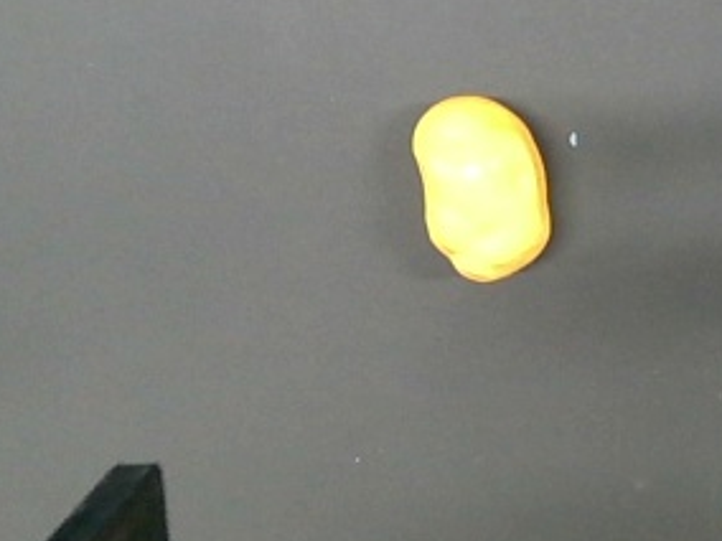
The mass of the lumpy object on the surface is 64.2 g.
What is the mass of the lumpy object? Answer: 64.2 g
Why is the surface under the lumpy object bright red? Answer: The surface isn't red; it's grey.
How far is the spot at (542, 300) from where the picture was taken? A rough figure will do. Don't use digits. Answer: fifty-four centimetres
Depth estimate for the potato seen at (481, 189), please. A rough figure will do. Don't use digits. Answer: forty-seven centimetres
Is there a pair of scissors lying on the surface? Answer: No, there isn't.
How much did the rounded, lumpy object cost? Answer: The photo can't tell me that.
